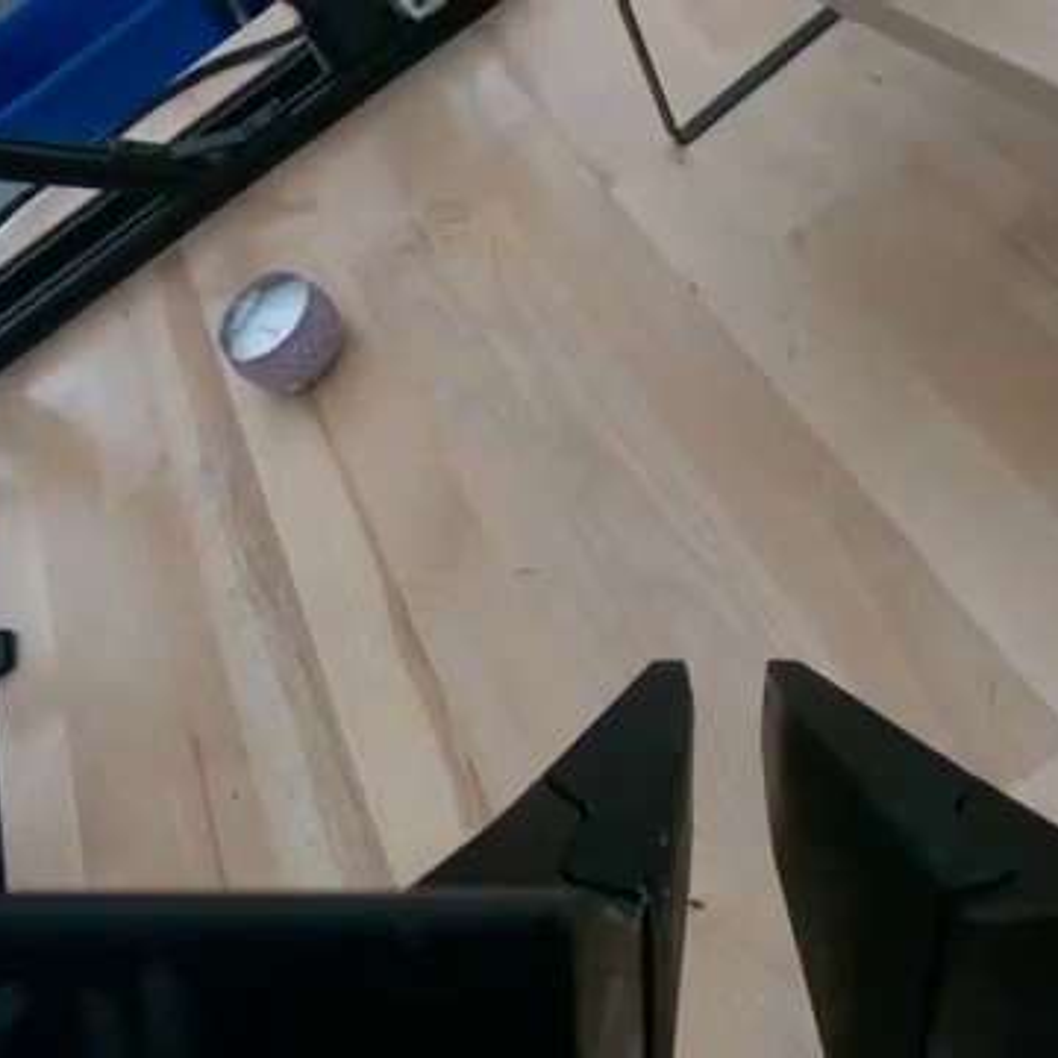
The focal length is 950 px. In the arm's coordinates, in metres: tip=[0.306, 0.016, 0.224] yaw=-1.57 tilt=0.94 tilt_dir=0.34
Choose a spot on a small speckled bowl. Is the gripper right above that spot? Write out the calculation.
Small speckled bowl: at (286, 368)
Spot straight below the gripper: (965, 917)
Gap right in the image ≈ -0.289 m
Gap up in the image ≈ 0.272 m
Image right, in the arm's axes = (cos(yaw), sin(yaw)) = (cos(-1.57), sin(-1.57)) = (0.001, -1.000)
Image up, in the arm's axes = (-sin(yaw), cos(yaw)) = (1.000, 0.001)
Move = gap right * image right + gap up * image up = -0.289 * (0.001, -1.000) + 0.272 * (1.000, 0.001) = (0.272, 0.289) m
New position = tip + move = (0.306, 0.016) + (0.272, 0.289) = (0.578, 0.305) m
Length of the move = sqrt(0.272^2 + 0.289^2) = 0.397 m
Lined up (within 0.02 m)? 0.397 >= 0.02, so no
